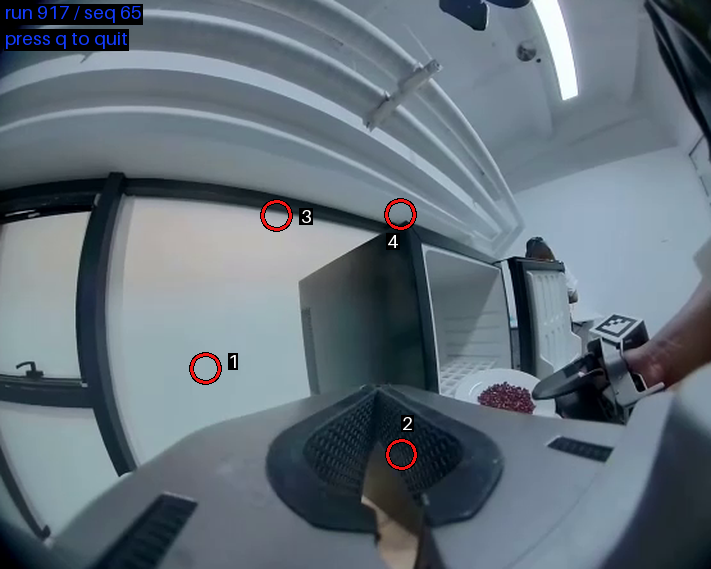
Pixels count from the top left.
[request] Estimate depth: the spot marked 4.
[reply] 52 in
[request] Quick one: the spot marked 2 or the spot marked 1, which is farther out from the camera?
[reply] the spot marked 1
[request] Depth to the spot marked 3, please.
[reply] 39 in
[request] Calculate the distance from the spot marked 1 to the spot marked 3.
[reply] 31 in
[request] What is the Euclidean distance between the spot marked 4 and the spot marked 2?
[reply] 56 in
